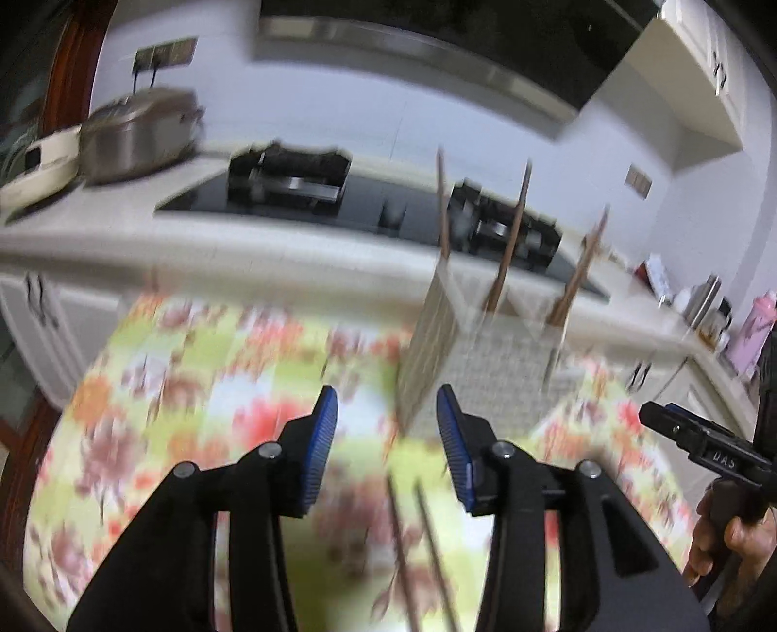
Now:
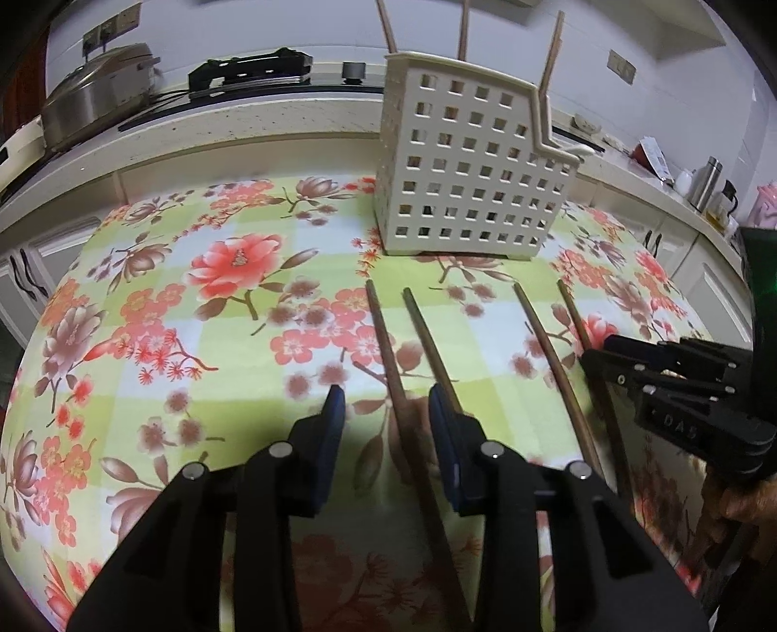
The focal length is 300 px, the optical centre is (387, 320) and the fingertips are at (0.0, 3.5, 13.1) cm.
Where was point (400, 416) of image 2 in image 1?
[403, 576]
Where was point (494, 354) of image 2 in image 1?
[473, 539]
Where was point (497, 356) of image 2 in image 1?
[474, 540]
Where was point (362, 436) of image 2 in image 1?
[376, 590]
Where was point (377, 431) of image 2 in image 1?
[386, 587]
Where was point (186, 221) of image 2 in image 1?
[222, 355]
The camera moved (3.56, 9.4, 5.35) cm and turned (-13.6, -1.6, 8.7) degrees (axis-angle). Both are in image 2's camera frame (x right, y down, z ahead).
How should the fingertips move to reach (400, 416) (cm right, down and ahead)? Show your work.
Match in image 1: (403, 576)
Lens distortion: too large to triangulate
Depth by eye ~ 14.3 cm
Right of the camera = (x - centre x) * depth / focal length = (400 - 387) * 14.3 / 300 = 0.6 cm
Down from the camera = (y - centre y) * depth / focal length = (416 - 320) * 14.3 / 300 = 4.6 cm
From the fingertips = (right, down, depth) - fingertips = (0.6, 4.6, 14.3) - (0.0, 3.5, 13.1) = (0.6, 1.1, 1.2) cm
Between the fingers? maybe
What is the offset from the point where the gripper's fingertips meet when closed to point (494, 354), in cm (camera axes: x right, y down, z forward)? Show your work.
Match in image 1: (473, 539)
Lens distortion: too large to triangulate
Depth by eye ~ 17.6 cm
Right of the camera ~ 6.6 cm
Down from the camera ~ 2.1 cm
From the fingertips = (right, down, depth) - fingertips = (6.6, 2.1, 17.6) - (0.0, 3.5, 13.1) = (6.6, -1.4, 4.5) cm
Between the fingers? no
